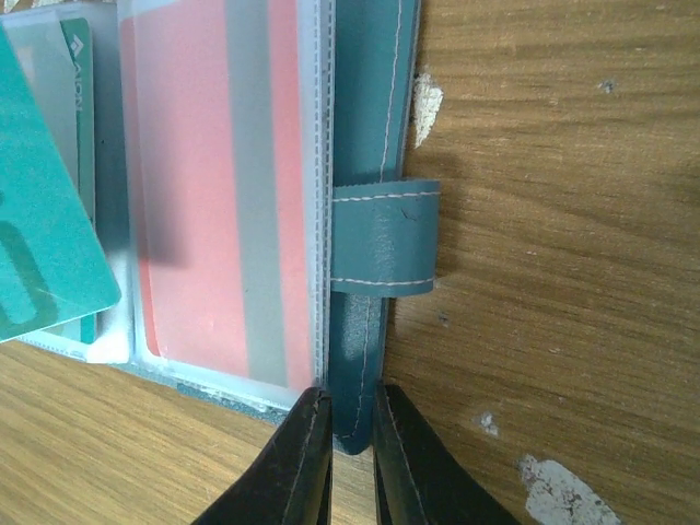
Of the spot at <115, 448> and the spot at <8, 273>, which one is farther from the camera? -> spot at <115, 448>
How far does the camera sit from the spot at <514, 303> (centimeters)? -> 8.4
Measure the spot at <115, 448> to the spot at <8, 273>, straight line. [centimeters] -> 7.7
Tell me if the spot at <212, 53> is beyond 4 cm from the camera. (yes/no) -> yes
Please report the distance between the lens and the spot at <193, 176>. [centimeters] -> 9.6
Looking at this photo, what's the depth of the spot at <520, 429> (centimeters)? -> 8.6
